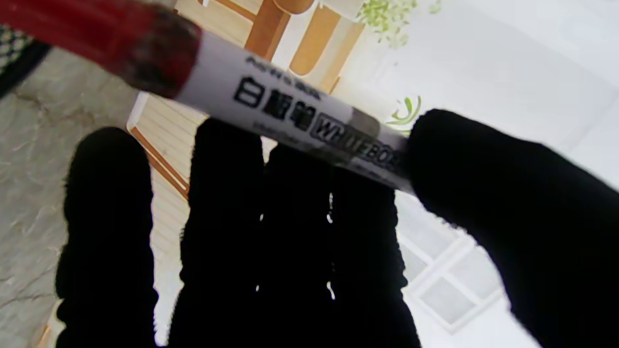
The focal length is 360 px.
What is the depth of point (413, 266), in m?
0.32
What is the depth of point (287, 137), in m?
0.07
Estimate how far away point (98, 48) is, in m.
0.05
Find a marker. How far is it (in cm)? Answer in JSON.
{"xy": [148, 46], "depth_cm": 5.2}
